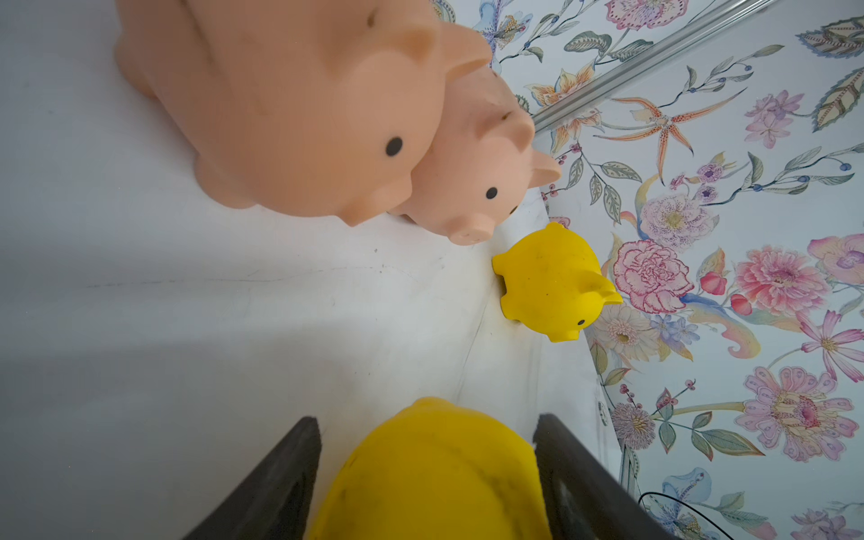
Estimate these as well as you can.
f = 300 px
Quick check: how far is the pink piggy bank at 301,91 from the yellow piggy bank at 559,291 in metres?
Answer: 0.278
Which is nearest the camera out of the pink piggy bank at 301,91 and the yellow piggy bank at 559,291?
Answer: pink piggy bank
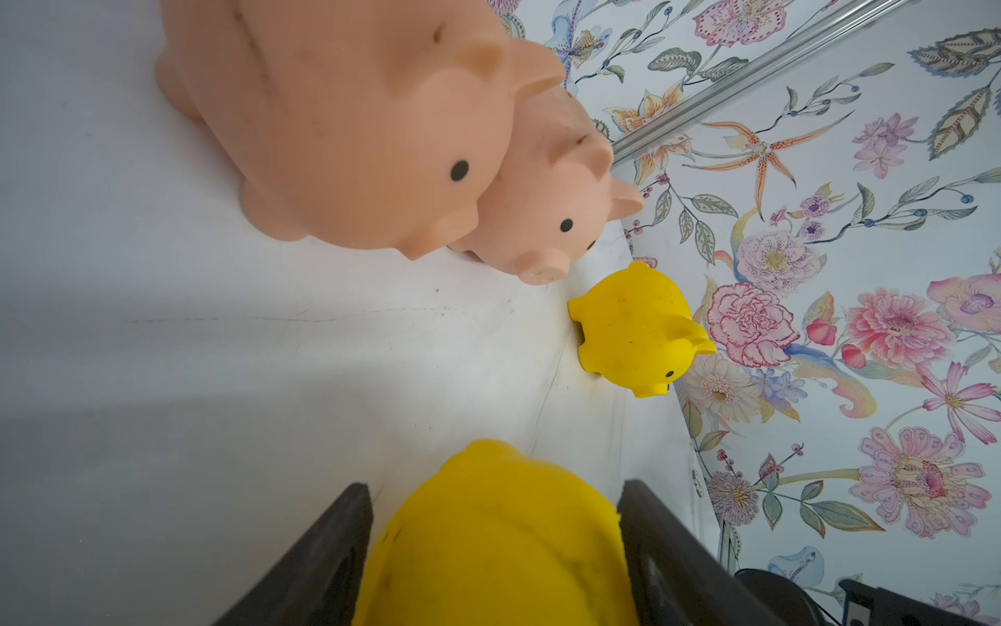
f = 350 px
Quick check: how far is the pink piggy bank at 547,205 from the yellow piggy bank at 644,340 in metres?
Answer: 0.175
Which is nearest the camera out of the pink piggy bank at 547,205 and the yellow piggy bank at 644,340?
Answer: pink piggy bank
